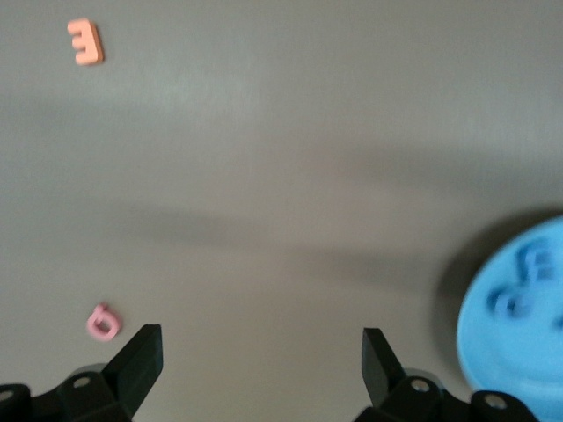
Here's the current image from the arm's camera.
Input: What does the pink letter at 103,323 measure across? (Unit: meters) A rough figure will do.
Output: 0.03m
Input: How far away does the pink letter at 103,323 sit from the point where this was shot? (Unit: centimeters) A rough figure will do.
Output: 35cm
